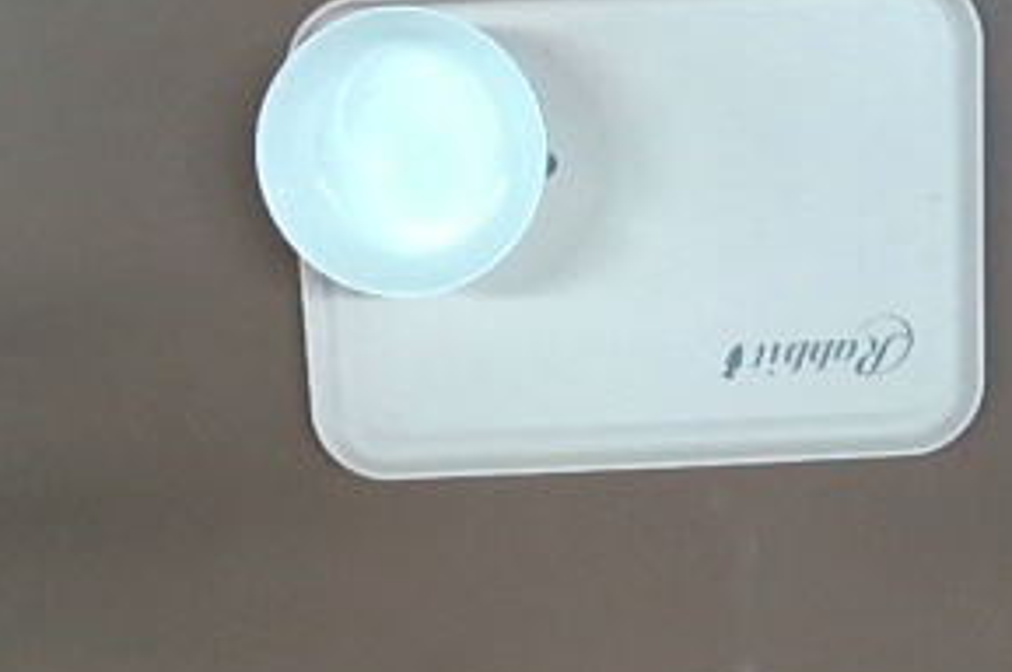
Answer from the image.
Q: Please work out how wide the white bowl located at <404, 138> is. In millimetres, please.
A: 120
